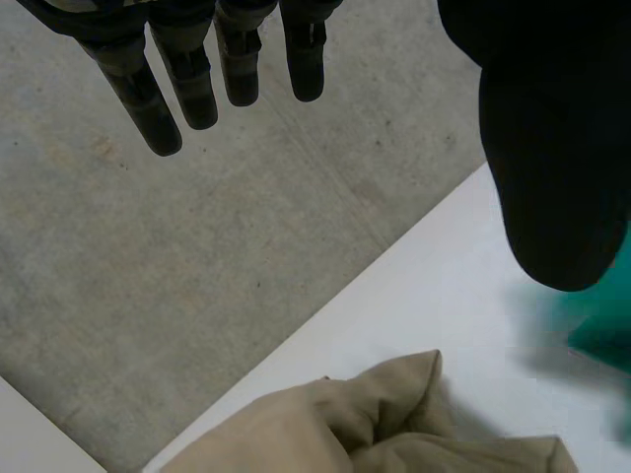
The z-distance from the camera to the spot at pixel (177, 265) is 23.7 inches.
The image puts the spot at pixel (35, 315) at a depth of 22.2 inches.
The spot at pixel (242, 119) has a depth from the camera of 24.1 inches.
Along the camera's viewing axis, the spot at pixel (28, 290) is 22.0 inches out.
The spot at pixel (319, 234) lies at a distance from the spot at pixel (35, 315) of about 17.5 inches.
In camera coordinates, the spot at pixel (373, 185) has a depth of 26.2 inches.
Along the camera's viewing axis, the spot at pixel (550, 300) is 12.1 inches out.
